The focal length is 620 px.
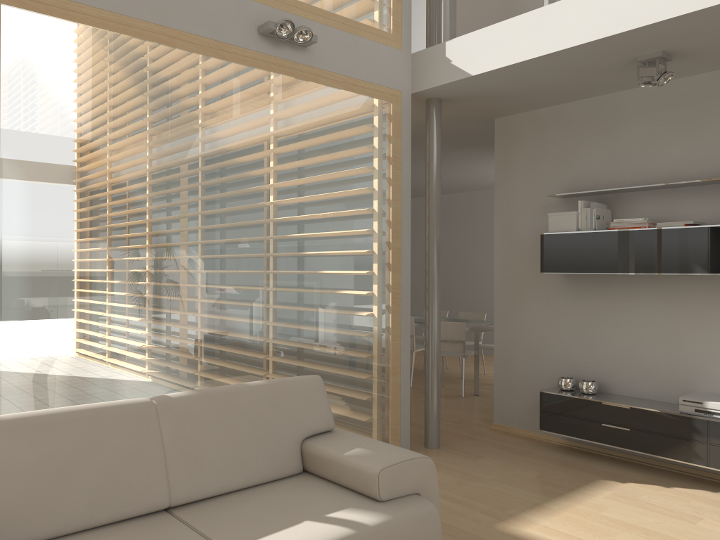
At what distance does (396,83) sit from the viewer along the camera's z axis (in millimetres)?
4581

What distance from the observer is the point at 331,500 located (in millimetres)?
2558

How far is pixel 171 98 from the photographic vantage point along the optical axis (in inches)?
135

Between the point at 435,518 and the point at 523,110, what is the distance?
3.65 m

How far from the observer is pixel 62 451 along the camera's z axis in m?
2.26

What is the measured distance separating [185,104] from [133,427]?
1.86 m

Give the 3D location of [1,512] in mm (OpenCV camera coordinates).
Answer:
(-1195, 809, 2077)

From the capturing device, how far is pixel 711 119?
4.13 meters

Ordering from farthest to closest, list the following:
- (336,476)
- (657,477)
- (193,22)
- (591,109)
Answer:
(591,109)
(657,477)
(193,22)
(336,476)

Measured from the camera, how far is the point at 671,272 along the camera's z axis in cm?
403

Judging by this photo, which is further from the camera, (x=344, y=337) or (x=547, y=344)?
(x=547, y=344)

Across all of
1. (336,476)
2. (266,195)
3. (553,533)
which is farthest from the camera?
(266,195)

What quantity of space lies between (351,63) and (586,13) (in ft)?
5.03

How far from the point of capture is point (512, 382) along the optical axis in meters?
5.30

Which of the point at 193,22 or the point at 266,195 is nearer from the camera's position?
the point at 193,22

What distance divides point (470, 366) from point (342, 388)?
5.01 m

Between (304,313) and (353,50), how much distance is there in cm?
184

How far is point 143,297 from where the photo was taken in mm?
3335

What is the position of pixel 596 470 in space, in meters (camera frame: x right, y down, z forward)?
(1.63, 1.38, 4.30)

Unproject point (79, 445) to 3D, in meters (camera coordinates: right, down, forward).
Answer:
(-1.03, 0.65, 2.30)

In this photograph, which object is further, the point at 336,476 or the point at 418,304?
the point at 418,304

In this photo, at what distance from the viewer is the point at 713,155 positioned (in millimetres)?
4128

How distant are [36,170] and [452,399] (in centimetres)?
481
